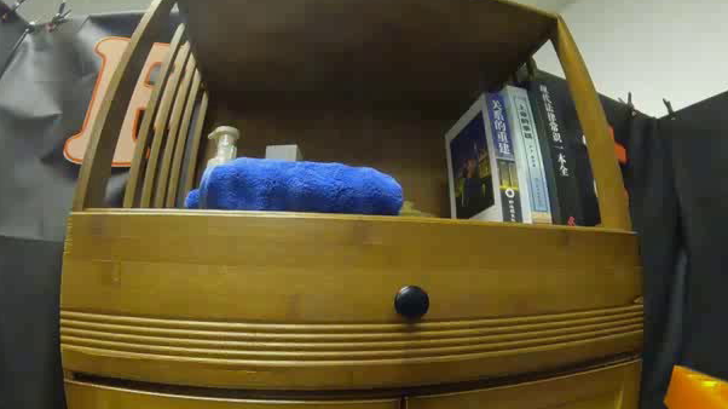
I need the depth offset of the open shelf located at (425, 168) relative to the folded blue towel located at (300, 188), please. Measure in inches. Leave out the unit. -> 15.7
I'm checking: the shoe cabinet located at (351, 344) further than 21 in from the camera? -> no
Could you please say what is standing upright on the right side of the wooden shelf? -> Some books
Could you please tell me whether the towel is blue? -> Yes, the towel is blue.
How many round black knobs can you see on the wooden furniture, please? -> One knob
